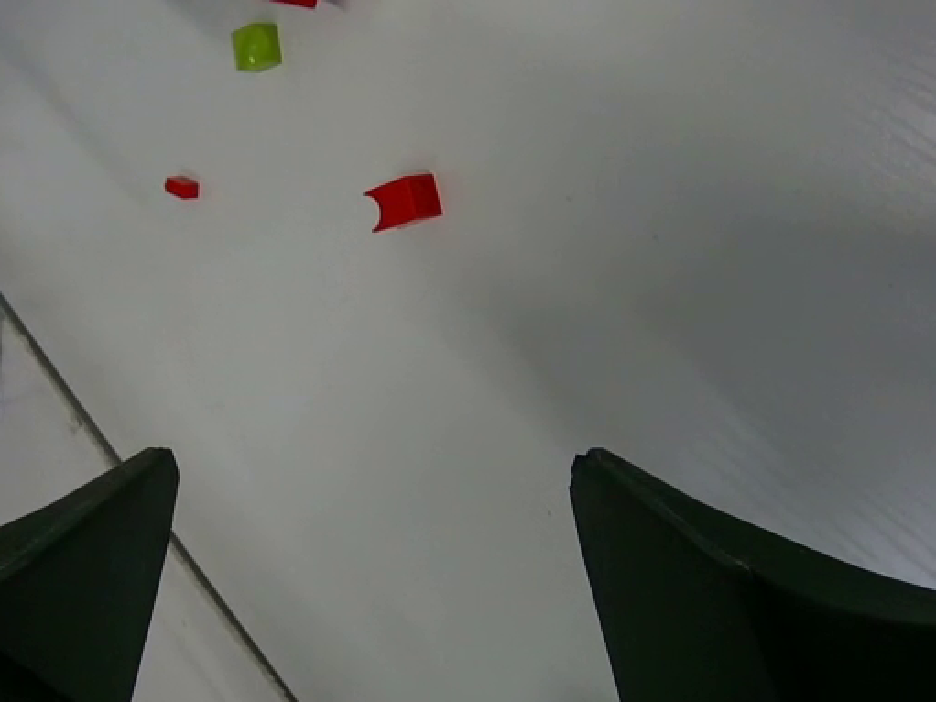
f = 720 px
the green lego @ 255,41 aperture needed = 1.9 centimetres
